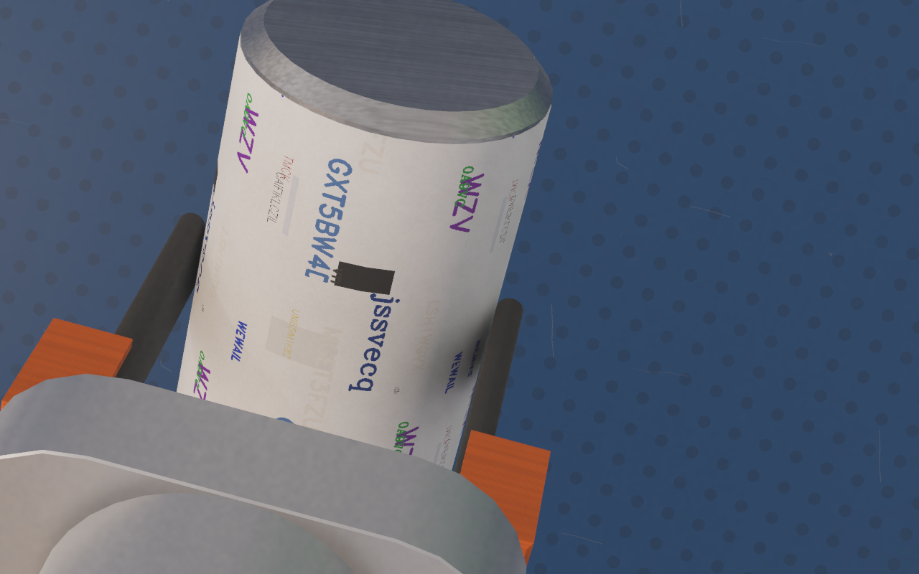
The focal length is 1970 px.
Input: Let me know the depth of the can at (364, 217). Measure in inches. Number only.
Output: 15.4
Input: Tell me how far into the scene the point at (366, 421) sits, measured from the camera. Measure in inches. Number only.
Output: 16.5
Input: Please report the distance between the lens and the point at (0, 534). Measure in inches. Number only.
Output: 13.1
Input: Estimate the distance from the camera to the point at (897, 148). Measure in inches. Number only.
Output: 52.4
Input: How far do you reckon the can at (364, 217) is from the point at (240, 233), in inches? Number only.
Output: 1.2
